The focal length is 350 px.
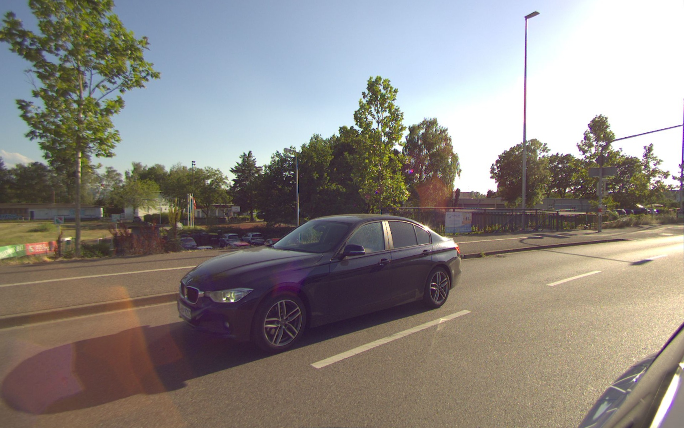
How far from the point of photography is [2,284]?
600 cm

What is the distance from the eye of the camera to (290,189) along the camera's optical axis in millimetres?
50692

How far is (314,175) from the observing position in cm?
3967

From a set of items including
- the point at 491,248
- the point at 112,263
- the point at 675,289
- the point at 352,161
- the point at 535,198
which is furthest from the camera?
the point at 535,198

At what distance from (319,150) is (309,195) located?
5.76 metres

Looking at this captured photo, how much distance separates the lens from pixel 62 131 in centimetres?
947

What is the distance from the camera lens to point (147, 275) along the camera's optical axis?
22.9 feet

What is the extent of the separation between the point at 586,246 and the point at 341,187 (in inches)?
1150

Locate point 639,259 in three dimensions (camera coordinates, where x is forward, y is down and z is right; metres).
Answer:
(10.44, 1.42, 8.92)

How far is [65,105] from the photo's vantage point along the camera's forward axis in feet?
30.2

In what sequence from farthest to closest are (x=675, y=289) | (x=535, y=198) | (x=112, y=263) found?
(x=535, y=198), (x=112, y=263), (x=675, y=289)

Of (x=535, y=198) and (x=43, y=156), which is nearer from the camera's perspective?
(x=43, y=156)

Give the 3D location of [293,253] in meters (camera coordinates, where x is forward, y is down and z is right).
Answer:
(4.36, 0.52, -0.55)

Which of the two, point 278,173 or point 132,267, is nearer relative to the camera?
point 132,267

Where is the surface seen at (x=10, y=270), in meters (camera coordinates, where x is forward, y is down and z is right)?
(6.94, 1.15, -6.41)

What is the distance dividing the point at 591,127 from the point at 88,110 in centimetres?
3436

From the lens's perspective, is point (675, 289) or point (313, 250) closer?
point (313, 250)

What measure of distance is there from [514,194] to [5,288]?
69.9m

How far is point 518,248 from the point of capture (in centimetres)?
1289

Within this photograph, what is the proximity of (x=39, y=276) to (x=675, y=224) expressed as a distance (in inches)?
1495

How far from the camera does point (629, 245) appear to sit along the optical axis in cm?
1443

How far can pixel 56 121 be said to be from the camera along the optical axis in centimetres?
991

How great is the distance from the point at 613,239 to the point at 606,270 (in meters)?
10.9
